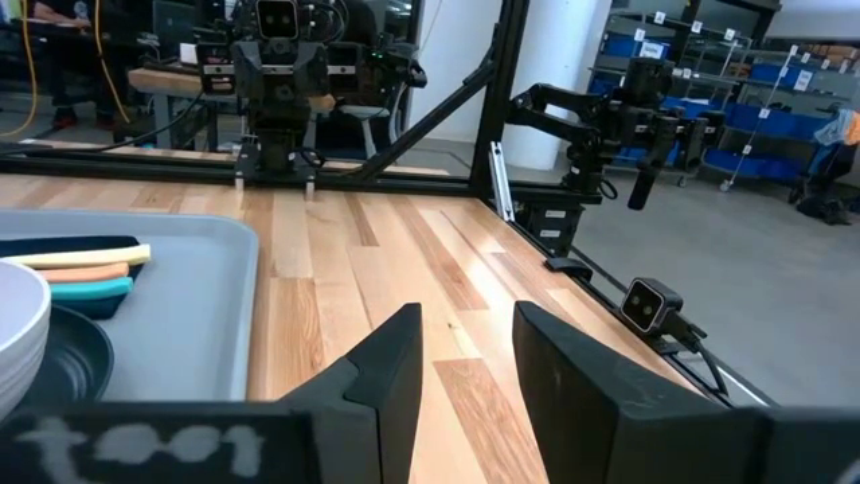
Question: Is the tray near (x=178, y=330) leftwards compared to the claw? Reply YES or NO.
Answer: YES

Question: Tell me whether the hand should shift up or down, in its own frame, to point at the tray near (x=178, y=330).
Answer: You'd move down.

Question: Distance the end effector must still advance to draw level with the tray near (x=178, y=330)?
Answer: Around 21.0 cm to go.

